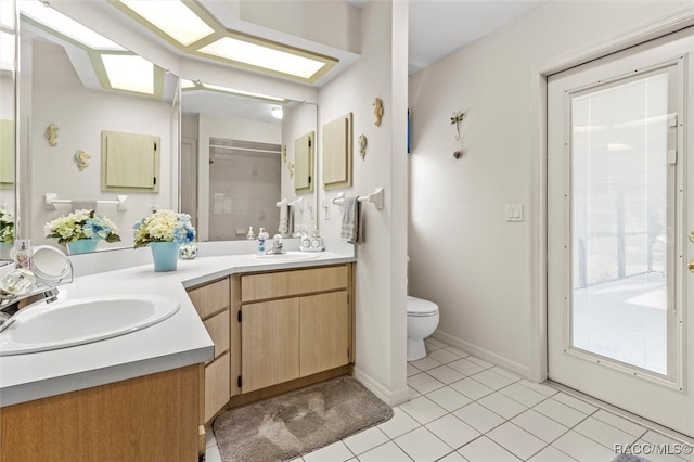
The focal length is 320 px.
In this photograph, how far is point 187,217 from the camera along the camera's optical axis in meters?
1.75

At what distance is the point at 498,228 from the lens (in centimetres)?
233

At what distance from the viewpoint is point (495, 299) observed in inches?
93.5

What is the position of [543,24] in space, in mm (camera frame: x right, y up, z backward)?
(1248, 1310, -2027)

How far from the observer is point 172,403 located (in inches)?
24.7

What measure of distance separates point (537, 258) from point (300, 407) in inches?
68.5

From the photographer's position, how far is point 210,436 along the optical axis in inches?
62.6

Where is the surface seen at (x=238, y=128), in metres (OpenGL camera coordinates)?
(-0.81, 0.76, -2.38)

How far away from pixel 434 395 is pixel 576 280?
113 centimetres

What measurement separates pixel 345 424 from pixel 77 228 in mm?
1641

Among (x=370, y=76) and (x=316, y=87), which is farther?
(x=316, y=87)

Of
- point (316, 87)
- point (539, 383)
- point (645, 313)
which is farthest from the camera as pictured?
point (316, 87)

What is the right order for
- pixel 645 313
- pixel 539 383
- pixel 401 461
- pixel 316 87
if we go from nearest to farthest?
1. pixel 401 461
2. pixel 645 313
3. pixel 539 383
4. pixel 316 87

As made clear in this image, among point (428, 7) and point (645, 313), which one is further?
point (428, 7)

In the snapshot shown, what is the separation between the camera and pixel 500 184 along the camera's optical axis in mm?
2299

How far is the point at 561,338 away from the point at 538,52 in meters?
1.85

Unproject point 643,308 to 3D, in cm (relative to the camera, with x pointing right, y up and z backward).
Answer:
(159, -42, -172)

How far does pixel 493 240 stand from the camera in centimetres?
236

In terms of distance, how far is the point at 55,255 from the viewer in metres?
1.08

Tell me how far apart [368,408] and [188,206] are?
1.72 meters

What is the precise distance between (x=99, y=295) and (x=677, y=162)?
2.60 m

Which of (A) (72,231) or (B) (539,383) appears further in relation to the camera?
(B) (539,383)

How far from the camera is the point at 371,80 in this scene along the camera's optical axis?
2020 millimetres
